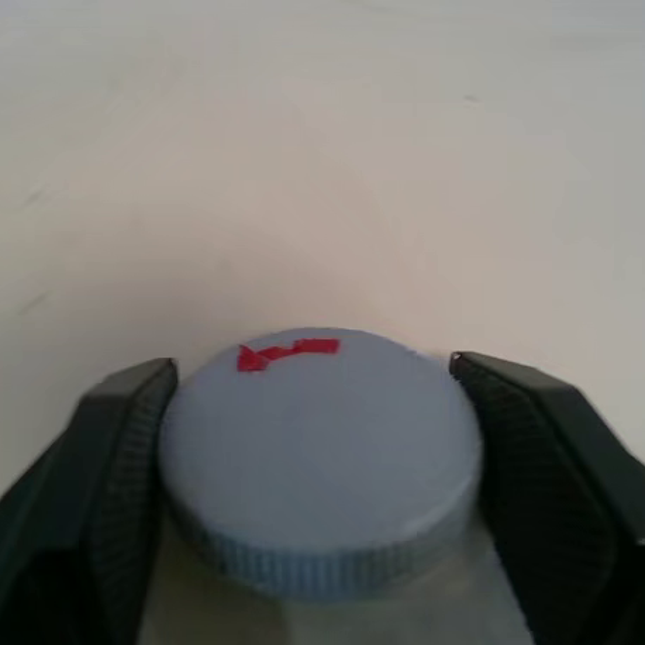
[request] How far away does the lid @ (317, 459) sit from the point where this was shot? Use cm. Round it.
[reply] about 8 centimeters
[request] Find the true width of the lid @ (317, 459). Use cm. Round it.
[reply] about 4 centimeters
